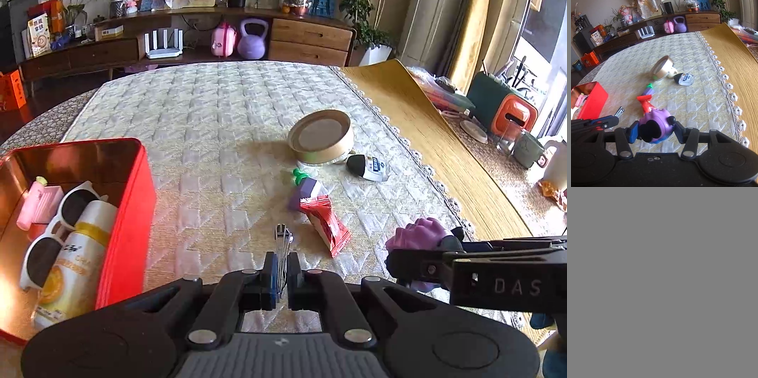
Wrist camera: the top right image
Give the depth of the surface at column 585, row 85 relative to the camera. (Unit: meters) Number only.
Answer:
0.30
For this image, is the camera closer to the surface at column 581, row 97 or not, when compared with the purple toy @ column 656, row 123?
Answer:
No.
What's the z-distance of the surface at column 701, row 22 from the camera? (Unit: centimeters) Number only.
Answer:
120
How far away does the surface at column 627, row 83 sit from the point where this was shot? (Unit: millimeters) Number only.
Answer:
330
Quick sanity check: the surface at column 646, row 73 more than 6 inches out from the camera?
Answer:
Yes.
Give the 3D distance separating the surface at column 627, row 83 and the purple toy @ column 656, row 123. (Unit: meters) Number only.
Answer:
0.25
